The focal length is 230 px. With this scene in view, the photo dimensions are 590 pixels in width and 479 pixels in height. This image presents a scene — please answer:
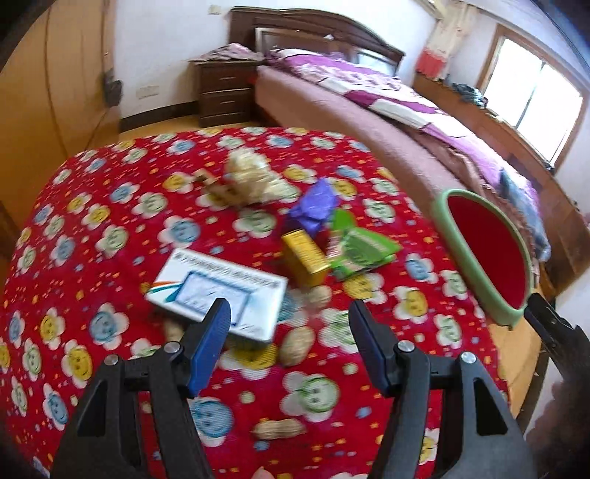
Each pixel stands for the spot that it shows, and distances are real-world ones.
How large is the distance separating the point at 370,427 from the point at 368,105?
1159 millimetres

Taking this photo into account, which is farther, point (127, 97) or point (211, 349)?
point (127, 97)

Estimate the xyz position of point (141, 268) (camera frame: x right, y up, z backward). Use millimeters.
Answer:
(-127, -21, -160)

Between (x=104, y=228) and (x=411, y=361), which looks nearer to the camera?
(x=411, y=361)

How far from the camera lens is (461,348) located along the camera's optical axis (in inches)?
6.15

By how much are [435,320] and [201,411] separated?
0.206m

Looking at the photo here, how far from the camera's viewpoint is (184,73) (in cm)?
123.6

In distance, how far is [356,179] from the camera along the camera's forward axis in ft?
0.937

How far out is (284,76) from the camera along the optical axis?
1.131 metres

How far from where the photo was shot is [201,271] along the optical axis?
14.9 cm

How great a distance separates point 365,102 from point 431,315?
1.081 metres

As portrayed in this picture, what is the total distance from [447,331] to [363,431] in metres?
0.123

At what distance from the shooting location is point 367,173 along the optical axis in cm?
30.1

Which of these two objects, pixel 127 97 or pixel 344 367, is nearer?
pixel 344 367

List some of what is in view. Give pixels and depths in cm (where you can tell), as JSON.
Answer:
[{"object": "yellow box", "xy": [304, 259], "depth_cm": 16.1}, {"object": "bin", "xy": [479, 258]}, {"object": "cloth", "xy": [92, 228]}, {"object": "pale crumpled wad", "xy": [250, 177], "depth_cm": 19.8}, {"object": "white box", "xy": [218, 294]}, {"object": "green packet", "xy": [359, 251], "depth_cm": 19.8}]

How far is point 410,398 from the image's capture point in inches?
1.87

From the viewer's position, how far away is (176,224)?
195mm

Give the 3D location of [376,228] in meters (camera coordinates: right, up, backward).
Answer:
(0.091, 0.016, -0.235)
